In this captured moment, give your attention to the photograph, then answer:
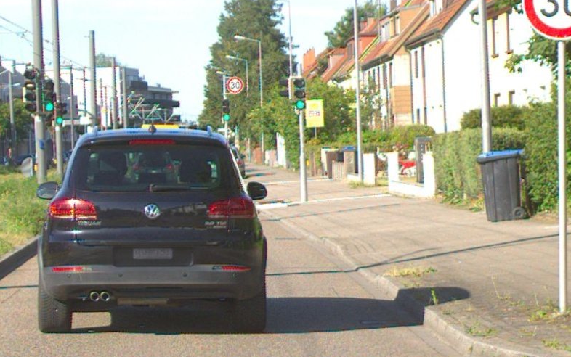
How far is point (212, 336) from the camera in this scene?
64.5 ft

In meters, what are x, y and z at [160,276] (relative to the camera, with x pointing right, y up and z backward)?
(-0.95, -0.74, -18.91)

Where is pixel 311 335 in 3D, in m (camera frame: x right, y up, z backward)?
(0.20, -1.24, -19.68)

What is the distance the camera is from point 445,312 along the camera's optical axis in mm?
20755

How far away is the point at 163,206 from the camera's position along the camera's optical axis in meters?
19.0

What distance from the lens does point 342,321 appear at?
70.3 feet

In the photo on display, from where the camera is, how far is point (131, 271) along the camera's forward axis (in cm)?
1900

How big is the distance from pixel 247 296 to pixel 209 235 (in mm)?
599

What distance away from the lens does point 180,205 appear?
1901 centimetres

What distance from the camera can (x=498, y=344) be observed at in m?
17.3

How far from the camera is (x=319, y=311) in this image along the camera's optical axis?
22834 millimetres

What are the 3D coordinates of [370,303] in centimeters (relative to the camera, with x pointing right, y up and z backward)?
(81, -119, -2375)

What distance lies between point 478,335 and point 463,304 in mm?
3223

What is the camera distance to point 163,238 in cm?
1901

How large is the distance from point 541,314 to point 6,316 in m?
5.16
